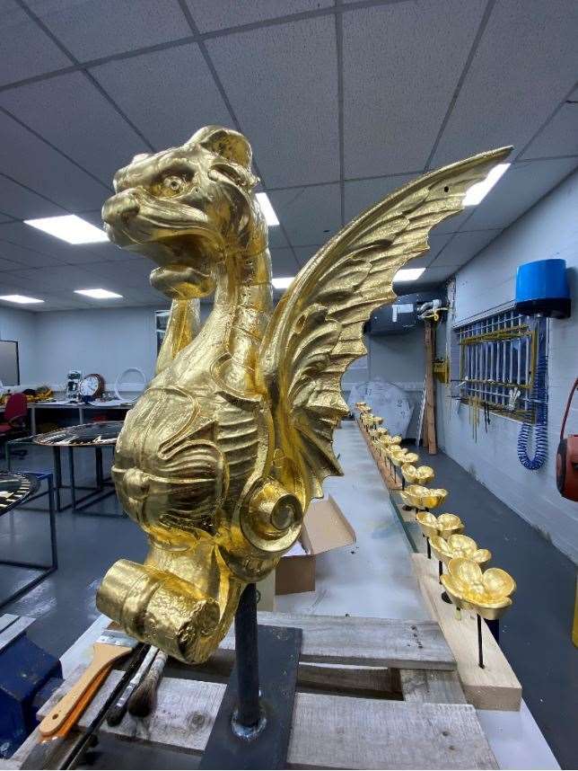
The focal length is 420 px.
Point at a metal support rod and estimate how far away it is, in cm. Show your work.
Pixel: (248, 659)
Endpoints: (248, 585), (248, 727)
Span in the image = 727 - 585 = 142 px
Physical span ≈ 19.4 cm
Distance = focal length × physical span / span in the image = 420 × 19.4 / 142 = 57.4 cm
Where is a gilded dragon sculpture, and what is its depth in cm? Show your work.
Pixel: (240, 377)
Endpoints: (165, 651), (248, 144)
Span in the image = √((248 - 165)² + (651 - 144)²) = 514 px
Physical span ≈ 67.0 cm
Distance = focal length × physical span / span in the image = 420 × 67.0 / 514 = 54.7 cm
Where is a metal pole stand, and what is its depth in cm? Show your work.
Pixel: (253, 700)
Endpoints: (244, 766), (253, 583)
Span in the image = √((253 - 244)² + (766 - 583)²) = 183 px
Physical span ≈ 25.2 cm
Distance = focal length × physical span / span in the image = 420 × 25.2 / 183 = 57.8 cm
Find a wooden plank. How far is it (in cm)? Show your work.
Pixel: (320, 729)
Endpoints: (87, 711), (489, 747)
Span in the image = √((489 - 87)² + (747 - 711)²) = 404 px
Physical span ≈ 55.2 cm
Distance = focal length × physical span / span in the image = 420 × 55.2 / 404 = 57.4 cm
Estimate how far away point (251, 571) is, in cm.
55.0
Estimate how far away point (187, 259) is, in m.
0.58
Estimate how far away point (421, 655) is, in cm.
67.6
